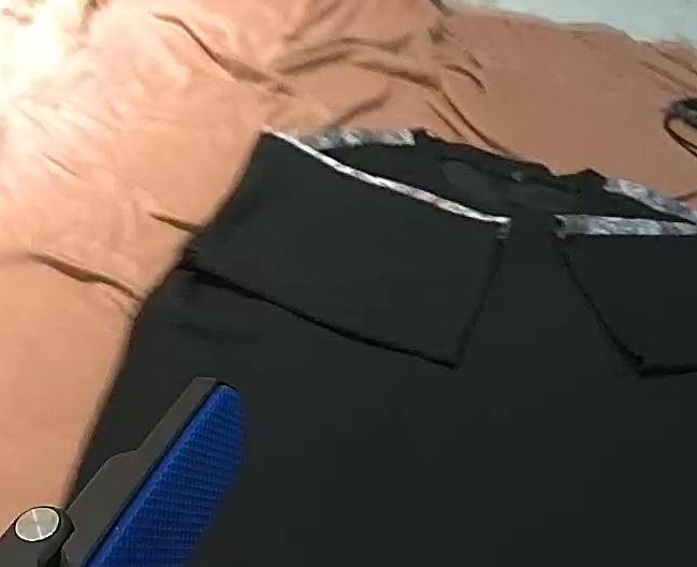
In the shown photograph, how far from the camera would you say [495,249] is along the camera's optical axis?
53.0 centimetres

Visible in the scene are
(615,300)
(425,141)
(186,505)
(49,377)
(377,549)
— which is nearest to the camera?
(186,505)

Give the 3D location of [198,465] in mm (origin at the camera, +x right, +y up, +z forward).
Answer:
(-26, -30, 106)

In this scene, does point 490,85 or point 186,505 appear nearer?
point 186,505

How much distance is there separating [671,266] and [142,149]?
489 millimetres

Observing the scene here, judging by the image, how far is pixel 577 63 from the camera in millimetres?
816

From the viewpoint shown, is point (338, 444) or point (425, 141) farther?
point (425, 141)

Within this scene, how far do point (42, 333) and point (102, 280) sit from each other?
0.207 ft

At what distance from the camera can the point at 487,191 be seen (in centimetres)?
59.5

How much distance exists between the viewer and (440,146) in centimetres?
63.5

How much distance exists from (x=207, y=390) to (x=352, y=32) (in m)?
0.70

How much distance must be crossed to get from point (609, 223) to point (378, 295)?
0.25 meters

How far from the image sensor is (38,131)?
1.887ft

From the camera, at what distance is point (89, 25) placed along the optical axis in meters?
0.70

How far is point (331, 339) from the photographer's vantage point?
439 millimetres

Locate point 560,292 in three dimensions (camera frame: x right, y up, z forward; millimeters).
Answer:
(164, -9, 500)

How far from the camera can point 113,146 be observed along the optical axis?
1.889ft

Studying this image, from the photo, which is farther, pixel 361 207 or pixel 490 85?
pixel 490 85

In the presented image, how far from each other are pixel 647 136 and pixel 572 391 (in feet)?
1.35

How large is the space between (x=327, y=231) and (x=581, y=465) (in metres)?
0.26

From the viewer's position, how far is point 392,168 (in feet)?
1.96

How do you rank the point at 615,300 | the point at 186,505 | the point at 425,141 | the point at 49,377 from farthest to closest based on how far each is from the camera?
the point at 425,141, the point at 615,300, the point at 49,377, the point at 186,505

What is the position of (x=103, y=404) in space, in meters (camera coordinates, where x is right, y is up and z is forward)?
(-0.150, -0.075, 0.379)
